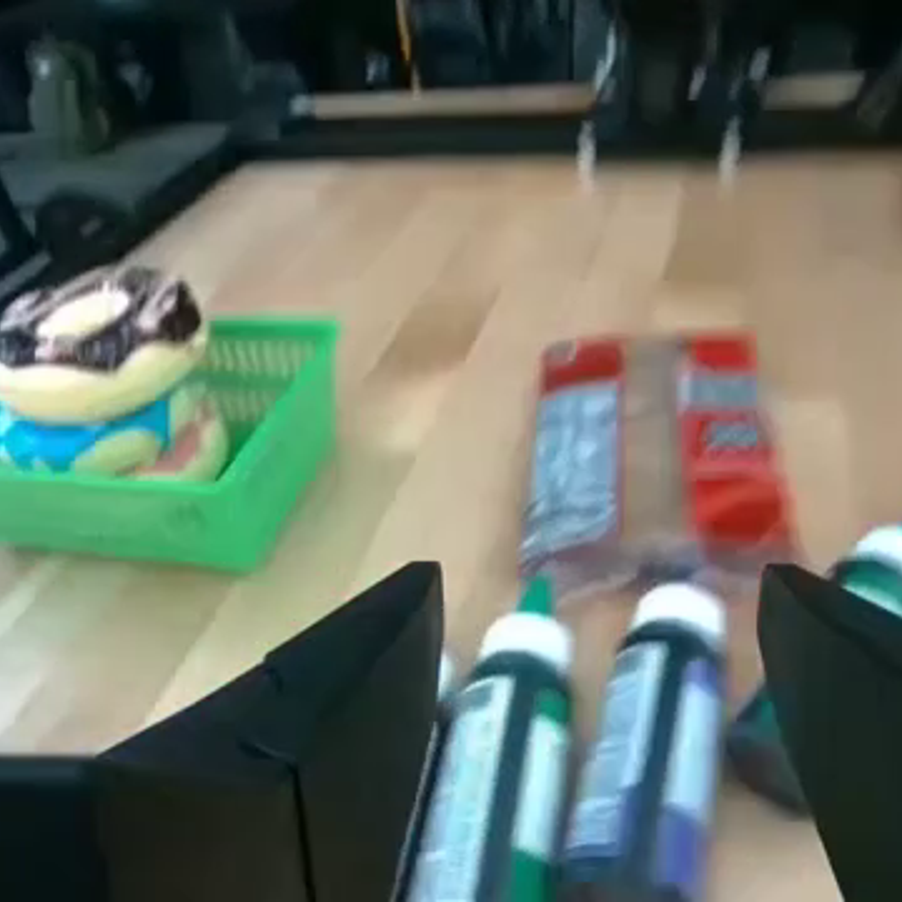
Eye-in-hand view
the donut at (96, 352) L/R: left
end effector to the donut at (96, 352) axial: 19.4 centimetres
